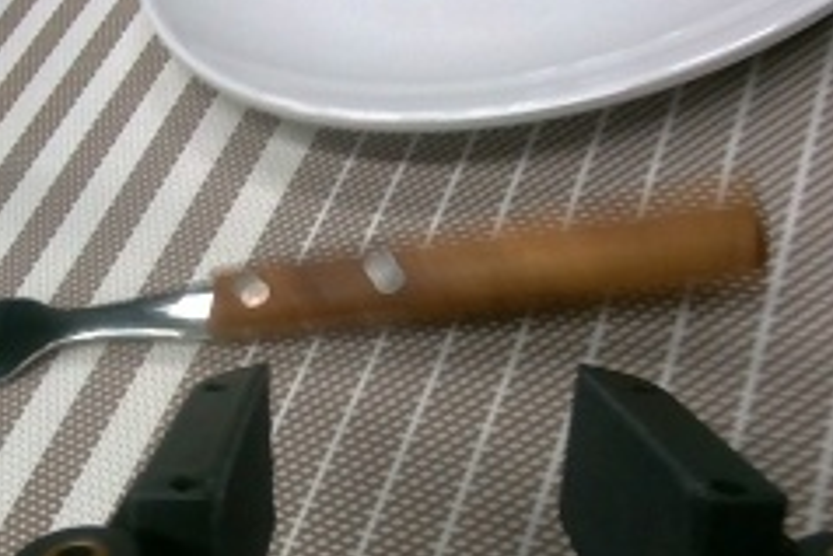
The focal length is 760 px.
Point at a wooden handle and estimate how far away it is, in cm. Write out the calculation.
Location: (509, 274)
Opposite edges: (216, 310), (765, 241)
Size in the image = sqrt((765 - 216)^2 + (310 - 241)^2) = 553 px
Real size ≈ 9.8 cm
Depth = focal length * real size / size in the image = 760 * 9.8 / 553 = 13.5 cm
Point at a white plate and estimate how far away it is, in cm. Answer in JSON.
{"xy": [376, 54], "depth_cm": 17.4}
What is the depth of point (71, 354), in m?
0.170
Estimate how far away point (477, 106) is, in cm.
14.4
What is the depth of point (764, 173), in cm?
14.0
